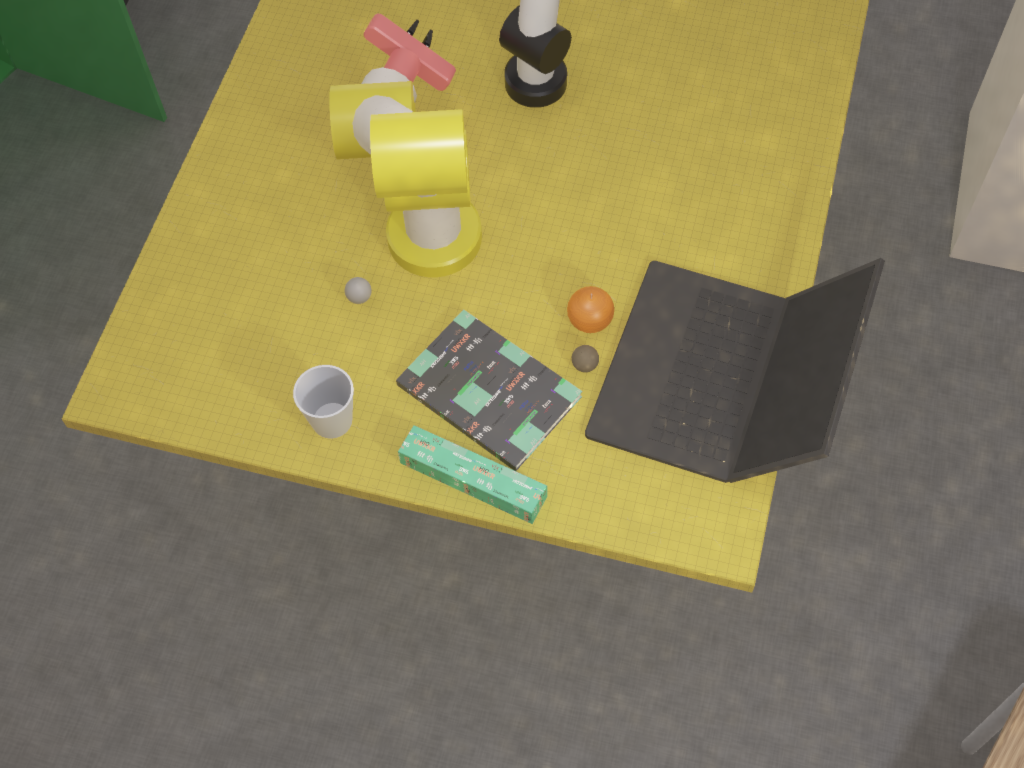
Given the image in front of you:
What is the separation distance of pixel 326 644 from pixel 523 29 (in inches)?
46.66

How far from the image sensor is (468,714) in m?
2.51

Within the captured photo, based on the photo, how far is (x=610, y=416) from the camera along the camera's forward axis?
1946mm

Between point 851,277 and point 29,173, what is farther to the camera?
point 29,173

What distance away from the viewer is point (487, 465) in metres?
1.88

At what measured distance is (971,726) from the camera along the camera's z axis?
97.58 inches

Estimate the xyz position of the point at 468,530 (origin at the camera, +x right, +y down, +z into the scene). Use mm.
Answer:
(-84, 284, 2683)

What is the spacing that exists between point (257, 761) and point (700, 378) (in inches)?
44.05

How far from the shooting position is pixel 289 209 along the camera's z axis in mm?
2146

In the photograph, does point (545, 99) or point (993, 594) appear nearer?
point (545, 99)

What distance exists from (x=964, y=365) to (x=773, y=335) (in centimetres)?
99.5

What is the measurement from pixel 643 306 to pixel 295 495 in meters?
0.99

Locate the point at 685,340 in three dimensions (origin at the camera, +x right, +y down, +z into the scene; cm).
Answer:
(25.1, -6.3, 200.3)

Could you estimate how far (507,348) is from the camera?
2.00 m

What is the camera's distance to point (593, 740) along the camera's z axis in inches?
97.72

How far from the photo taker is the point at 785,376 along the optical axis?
191.3cm

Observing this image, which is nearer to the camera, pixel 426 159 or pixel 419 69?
pixel 426 159

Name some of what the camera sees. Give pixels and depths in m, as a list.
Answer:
- cup (325, 400): 1.968 m
- book (489, 389): 1.966 m
